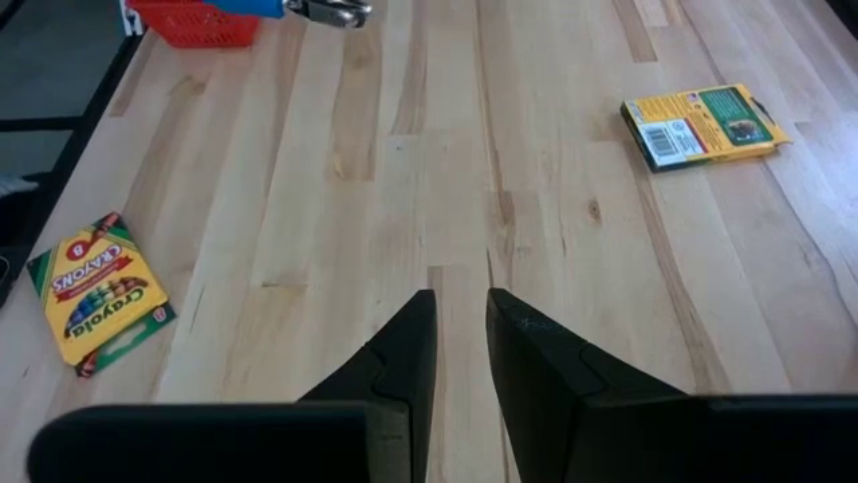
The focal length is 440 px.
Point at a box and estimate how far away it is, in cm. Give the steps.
Pixel: (701, 126)
Endpoints: (635, 137), (769, 116)
Size in pixels = √((769 − 635)² + (137 − 116)²) = 136 px
Actual size ≈ 11.4 cm
Depth = focal length × actual size ÷ size in pixels = 440 × 11.4 ÷ 136 = 36.9 cm
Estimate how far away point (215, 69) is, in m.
0.451
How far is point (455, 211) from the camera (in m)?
0.345
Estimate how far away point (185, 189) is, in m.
0.373
